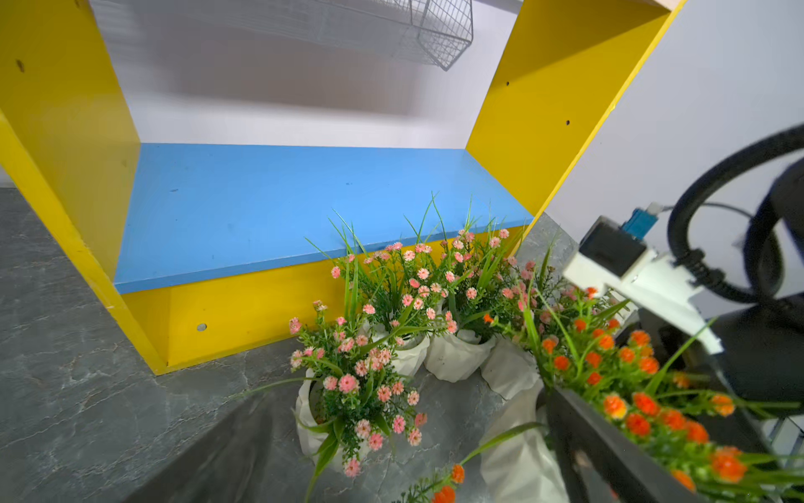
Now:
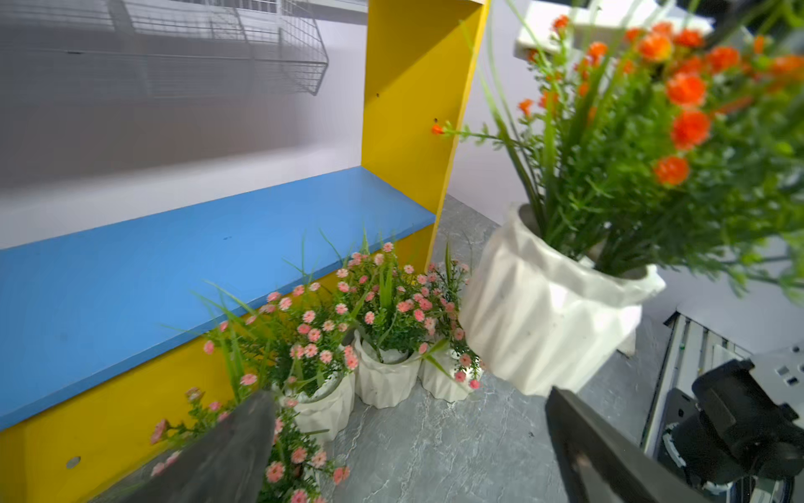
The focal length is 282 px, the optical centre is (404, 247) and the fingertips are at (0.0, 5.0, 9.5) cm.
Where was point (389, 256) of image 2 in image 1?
[502, 242]
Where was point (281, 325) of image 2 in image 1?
[391, 274]
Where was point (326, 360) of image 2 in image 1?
[431, 317]
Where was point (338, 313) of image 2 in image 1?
[447, 279]
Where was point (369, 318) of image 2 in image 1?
[471, 294]
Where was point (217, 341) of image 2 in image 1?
[343, 269]
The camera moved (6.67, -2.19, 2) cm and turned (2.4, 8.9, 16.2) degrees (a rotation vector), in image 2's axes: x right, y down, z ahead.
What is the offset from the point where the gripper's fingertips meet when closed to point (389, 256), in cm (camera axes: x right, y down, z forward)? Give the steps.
In image 1: (502, 242)
Lens distortion: small
Without the rotation = (502, 242) rotated by (-2.4, -8.9, -16.2) degrees = (452, 234)
Disparity in x = 452 - 389 = 63 px
Pixels from centre = 452 - 404 = 48 px
Depth = (focal length · move right - pixels from centre · move ahead) / disparity = (282 · 6.67 - 48 · 2) / 63 = (1880.94 - 96) / 63 = 1784.94 / 63 = 28.3 cm
Right of the camera = (x - centre x) · depth / focal length = (389 - 404) · 28.3 / 282 = -1.5 cm
Down from the camera = (y - centre y) · depth / focal length = (256 - 247) · 28.3 / 282 = 0.9 cm
Offset = (right, down, depth) - fingertips = (-1.5, 0.9, 28.3) - (0.0, 5.0, 9.5) = (-1.5, -4.1, 18.8) cm
Between the fingers? no
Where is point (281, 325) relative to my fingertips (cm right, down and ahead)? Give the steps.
In image 1: (391, 274)
Lens distortion: small
Without the rotation = (391, 274) rotated by (-2.4, -8.9, -16.2) degrees = (357, 295)
Disparity in x = 357 - 281 = 76 px
Pixels from centre = 357 - 404 = -47 px
Depth = (focal length · move right - pixels from centre · move ahead) / disparity = (282 · 6.67 - (-47) · 2) / 76 = (1880.94 - (-94)) / 76 = 1974.94 / 76 = 26.0 cm
Right of the camera ≈ -11.3 cm
Down from the camera ≈ 6.7 cm
Offset = (right, down, depth) - fingertips = (-11.3, 6.7, 26.0) - (0.0, 5.0, 9.5) = (-11.3, 1.7, 16.5) cm
Between the fingers? no
